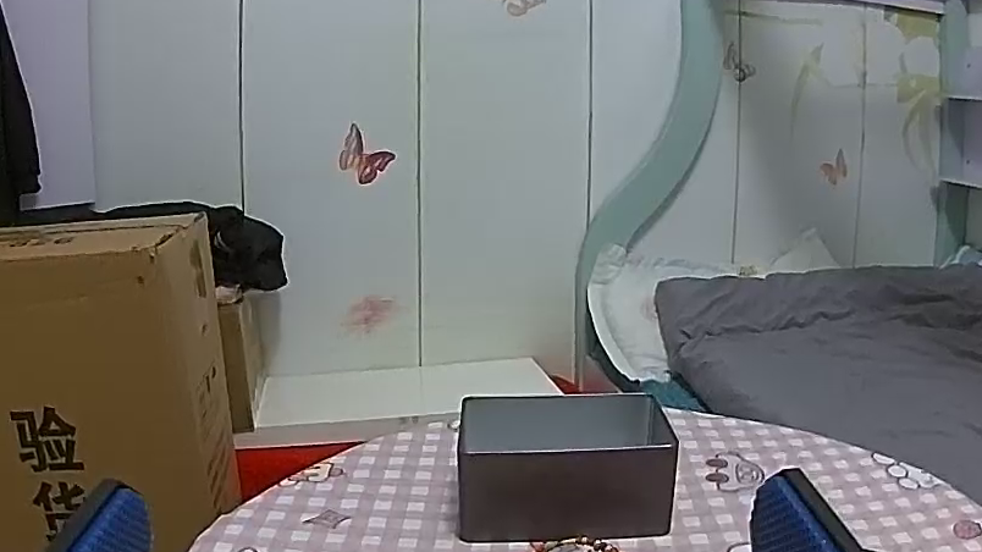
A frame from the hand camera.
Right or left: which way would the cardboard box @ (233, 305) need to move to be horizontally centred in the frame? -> right
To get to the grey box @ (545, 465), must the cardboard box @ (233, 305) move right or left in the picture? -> right
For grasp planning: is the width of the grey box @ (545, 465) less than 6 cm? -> No
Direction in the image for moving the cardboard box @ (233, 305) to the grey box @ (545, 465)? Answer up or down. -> down
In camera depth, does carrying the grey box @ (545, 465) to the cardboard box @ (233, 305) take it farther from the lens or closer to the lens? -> farther
